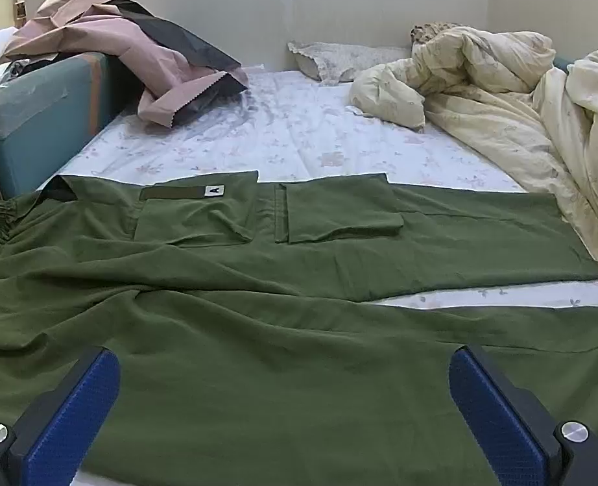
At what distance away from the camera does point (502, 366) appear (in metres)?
0.339

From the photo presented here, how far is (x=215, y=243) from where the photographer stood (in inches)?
20.34

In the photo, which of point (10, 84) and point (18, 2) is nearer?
point (10, 84)

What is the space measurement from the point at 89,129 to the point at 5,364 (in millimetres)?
653

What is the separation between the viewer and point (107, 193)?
55.6 centimetres

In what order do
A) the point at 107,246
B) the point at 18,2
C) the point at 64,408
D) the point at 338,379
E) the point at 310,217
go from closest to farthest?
the point at 64,408, the point at 338,379, the point at 107,246, the point at 310,217, the point at 18,2

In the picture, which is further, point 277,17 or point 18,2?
point 18,2

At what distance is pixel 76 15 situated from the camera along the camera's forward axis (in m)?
1.030

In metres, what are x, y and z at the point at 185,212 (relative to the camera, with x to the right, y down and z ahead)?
(-0.164, -0.044, 0.559)

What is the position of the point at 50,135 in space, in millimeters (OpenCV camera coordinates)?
(-452, -194, 608)

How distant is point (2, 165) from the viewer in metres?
0.463

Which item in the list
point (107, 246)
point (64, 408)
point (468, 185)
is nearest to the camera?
point (64, 408)

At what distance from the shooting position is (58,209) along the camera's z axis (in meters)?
0.507

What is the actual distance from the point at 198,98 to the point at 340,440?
2.774ft

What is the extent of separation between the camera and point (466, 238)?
0.533 m

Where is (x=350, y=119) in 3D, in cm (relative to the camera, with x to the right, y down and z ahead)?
(13.0, -30.8, 96.5)

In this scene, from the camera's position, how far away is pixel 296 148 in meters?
0.803

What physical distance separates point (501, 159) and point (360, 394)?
0.622m

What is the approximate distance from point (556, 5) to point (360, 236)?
131.3cm

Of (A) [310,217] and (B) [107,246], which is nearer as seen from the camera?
(B) [107,246]

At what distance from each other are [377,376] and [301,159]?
492 mm

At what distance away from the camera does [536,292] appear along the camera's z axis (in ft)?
1.432

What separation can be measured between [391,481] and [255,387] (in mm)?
142
